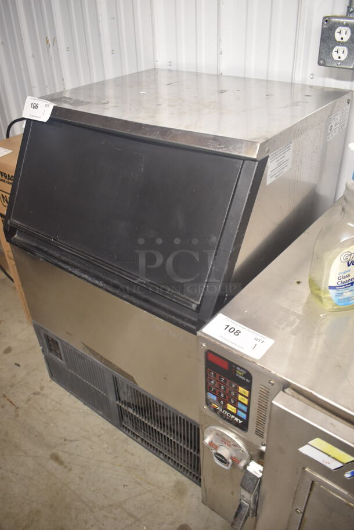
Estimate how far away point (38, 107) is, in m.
0.93
